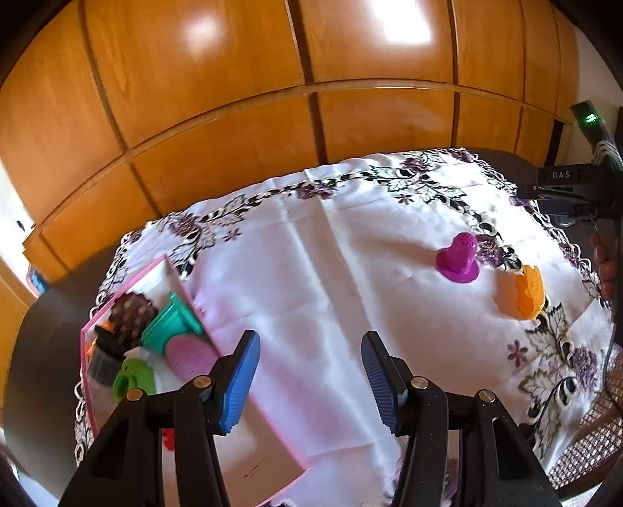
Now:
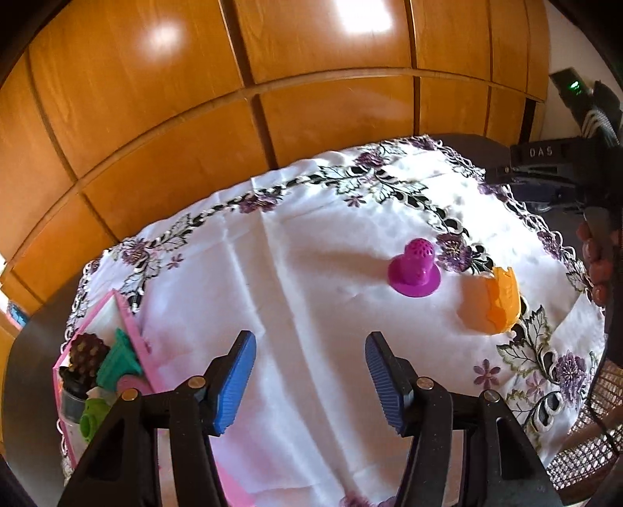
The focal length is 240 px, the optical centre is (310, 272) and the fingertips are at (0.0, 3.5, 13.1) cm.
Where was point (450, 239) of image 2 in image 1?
[486, 239]
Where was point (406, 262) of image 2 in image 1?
[453, 252]
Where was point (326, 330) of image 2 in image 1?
[386, 303]
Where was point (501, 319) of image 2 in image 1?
[529, 308]
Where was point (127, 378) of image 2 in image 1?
[180, 338]
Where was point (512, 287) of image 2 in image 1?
[538, 281]
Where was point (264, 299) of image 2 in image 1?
[328, 274]
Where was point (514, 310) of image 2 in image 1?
[539, 300]
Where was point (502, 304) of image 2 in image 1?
[530, 294]
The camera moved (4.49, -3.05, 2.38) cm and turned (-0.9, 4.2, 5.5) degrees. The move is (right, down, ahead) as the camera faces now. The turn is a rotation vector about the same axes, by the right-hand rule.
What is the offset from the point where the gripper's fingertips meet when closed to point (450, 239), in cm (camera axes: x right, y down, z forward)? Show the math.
Match in image 1: (486, 239)
Lens distortion: too large to triangulate
Depth ≈ 24.9 cm
Right of the camera ≈ 16.8 cm
Down from the camera ≈ -4.0 cm
From the fingertips = (right, down, depth) − fingertips = (16.8, -4.0, 24.9) − (0.0, 3.5, 13.1) = (16.8, -7.5, 11.8) cm
Between the fingers? no
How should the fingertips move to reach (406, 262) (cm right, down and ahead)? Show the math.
Match in image 1: (453, 252)
Lens distortion: too large to triangulate
Depth ≈ 20.9 cm
Right of the camera ≈ 8.9 cm
Down from the camera ≈ -1.0 cm
From the fingertips = (right, down, depth) − fingertips = (8.9, -1.0, 20.9) − (0.0, 3.5, 13.1) = (8.9, -4.5, 7.8) cm
Between the fingers? no
